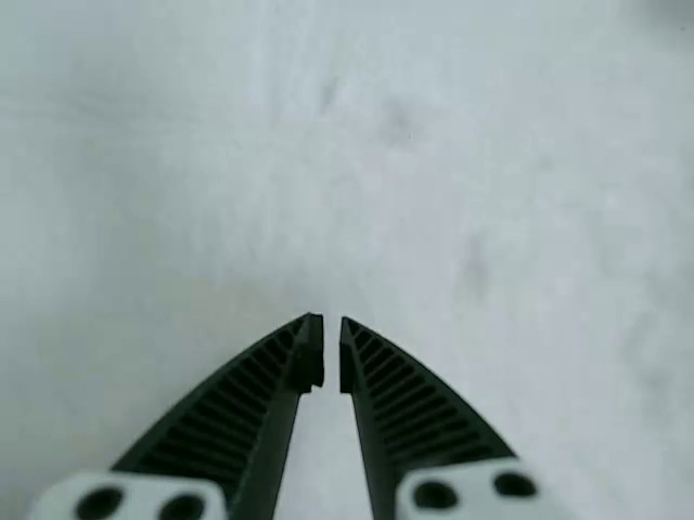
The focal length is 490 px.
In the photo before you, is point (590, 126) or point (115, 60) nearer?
point (590, 126)

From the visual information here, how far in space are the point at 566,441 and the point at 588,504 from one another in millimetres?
17

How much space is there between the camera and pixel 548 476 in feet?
0.46

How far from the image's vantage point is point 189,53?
0.18 metres

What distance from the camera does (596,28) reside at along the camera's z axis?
0.17m

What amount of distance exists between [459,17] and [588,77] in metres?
0.05

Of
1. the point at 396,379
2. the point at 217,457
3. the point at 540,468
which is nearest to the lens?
the point at 217,457

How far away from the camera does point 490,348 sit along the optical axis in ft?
0.49

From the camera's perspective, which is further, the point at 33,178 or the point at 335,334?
the point at 33,178

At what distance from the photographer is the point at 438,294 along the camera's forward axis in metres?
0.15

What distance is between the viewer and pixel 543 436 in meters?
0.14

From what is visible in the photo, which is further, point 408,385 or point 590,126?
point 590,126

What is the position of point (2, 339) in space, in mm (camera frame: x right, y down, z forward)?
(-117, 27, 166)

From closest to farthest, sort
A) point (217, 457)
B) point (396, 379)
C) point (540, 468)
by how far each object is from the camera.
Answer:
point (217, 457) < point (396, 379) < point (540, 468)

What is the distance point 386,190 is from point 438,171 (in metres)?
0.02

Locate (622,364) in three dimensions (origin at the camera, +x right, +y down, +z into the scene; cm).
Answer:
(8.1, 3.1, 14.4)

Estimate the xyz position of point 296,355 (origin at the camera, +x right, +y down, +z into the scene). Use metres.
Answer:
(-0.012, 0.023, 0.116)

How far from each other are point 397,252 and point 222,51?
99 millimetres

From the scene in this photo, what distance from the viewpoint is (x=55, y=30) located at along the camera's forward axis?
0.622 ft

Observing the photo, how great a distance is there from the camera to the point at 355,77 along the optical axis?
0.564ft

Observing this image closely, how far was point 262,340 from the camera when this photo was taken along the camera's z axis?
118 mm

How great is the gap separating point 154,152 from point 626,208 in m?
0.16

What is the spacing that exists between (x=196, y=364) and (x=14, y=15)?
16.0 cm
